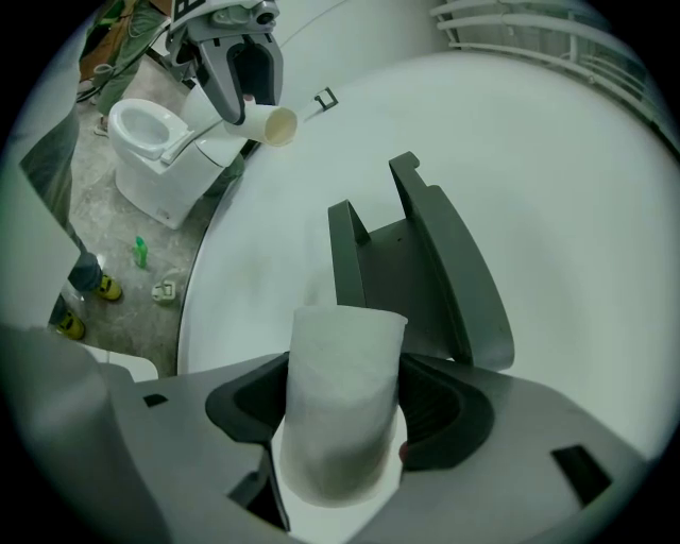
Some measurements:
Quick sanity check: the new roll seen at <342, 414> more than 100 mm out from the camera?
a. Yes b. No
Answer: b
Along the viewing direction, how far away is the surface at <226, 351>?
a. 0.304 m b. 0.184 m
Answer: a
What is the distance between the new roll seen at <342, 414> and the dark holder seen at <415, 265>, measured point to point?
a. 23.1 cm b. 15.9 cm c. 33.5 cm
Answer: b
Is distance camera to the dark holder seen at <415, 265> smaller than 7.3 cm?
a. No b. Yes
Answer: a
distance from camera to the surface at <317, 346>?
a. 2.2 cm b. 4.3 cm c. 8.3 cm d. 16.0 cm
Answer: c
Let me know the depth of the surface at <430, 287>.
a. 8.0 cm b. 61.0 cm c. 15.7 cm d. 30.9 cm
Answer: c
